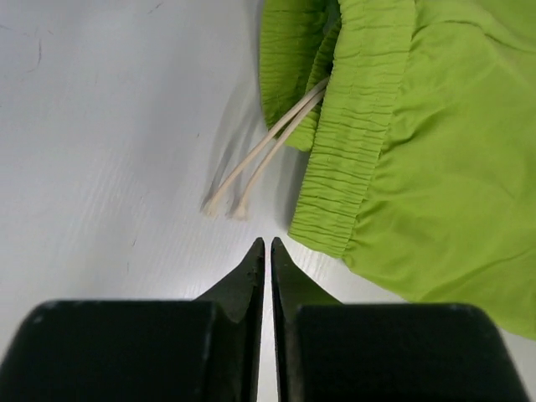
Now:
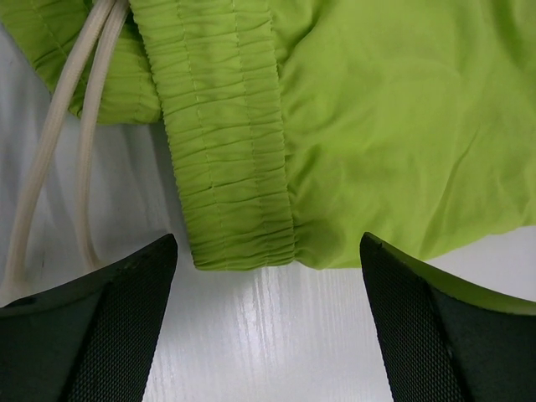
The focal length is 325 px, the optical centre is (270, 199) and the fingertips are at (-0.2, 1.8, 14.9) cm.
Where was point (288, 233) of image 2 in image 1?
[345, 240]
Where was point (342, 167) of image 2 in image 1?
[393, 220]
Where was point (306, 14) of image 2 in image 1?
[408, 133]
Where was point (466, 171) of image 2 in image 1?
[501, 271]
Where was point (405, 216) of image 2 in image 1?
[420, 268]
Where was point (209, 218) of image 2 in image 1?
[308, 212]
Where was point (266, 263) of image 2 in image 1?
[325, 251]
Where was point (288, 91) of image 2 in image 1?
[380, 167]
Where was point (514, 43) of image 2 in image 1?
out of view
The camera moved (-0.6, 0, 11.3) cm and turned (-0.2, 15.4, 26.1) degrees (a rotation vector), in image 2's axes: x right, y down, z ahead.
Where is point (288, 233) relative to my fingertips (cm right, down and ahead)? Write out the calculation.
Match in image 1: (345, 240)
Lens distortion: small, but the shift is too small to rely on once the turn is undone
Depth by eye ~ 14.1 cm
Right of the camera = (x - centre x) * depth / focal length = (288 - 270) * 14.1 / 325 = 0.8 cm
Down from the camera = (y - centre y) * depth / focal length = (233 - 199) * 14.1 / 325 = 1.5 cm
From the fingertips = (right, down, depth) - fingertips = (0.8, 1.5, 14.1) - (-0.2, 1.8, 14.9) = (1.0, -0.3, -0.8) cm
If I closed now, would that point be between the fingertips? yes
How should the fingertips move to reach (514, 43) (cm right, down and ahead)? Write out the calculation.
Match in image 1: out of view, so can't triangulate
Depth by eye ~ 22.5 cm
Right of the camera = (x - centre x) * depth / focal length = (514 - 270) * 22.5 / 325 = 16.9 cm
Down from the camera = (y - centre y) * depth / focal length = (43 - 199) * 22.5 / 325 = -10.8 cm
From the fingertips = (right, down, depth) - fingertips = (16.9, -10.8, 22.5) - (-0.2, 1.8, 14.9) = (17.1, -12.6, 7.6) cm
If I closed now, would that point be between the fingertips? no
